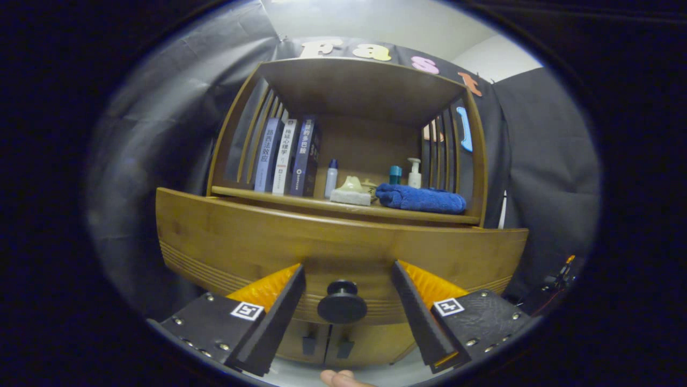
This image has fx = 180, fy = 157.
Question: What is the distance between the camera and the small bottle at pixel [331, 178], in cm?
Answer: 52.3 centimeters

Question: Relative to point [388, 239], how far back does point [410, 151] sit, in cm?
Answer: 47.3 centimeters

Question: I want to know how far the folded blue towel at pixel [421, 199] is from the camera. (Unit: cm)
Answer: 31.4 centimeters

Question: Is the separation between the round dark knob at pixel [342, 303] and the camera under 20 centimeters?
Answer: Yes

